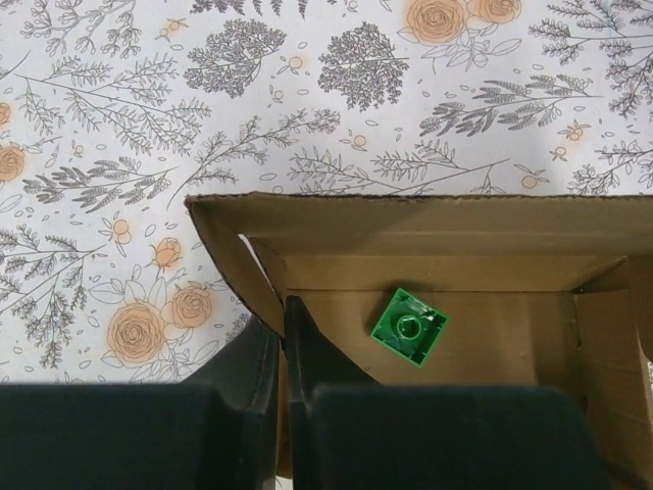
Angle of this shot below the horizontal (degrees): 80 degrees
